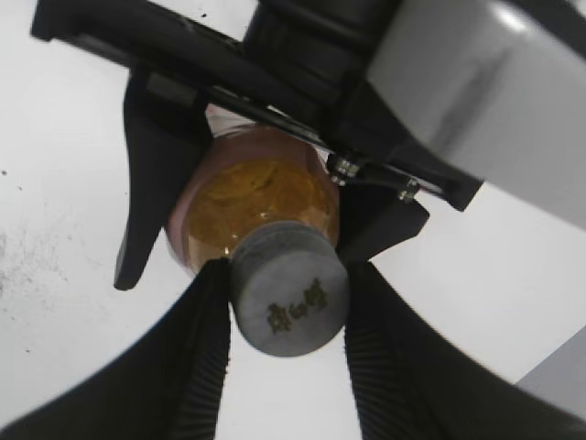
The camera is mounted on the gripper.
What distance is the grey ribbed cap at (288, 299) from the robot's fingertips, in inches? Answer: 0.8 inches
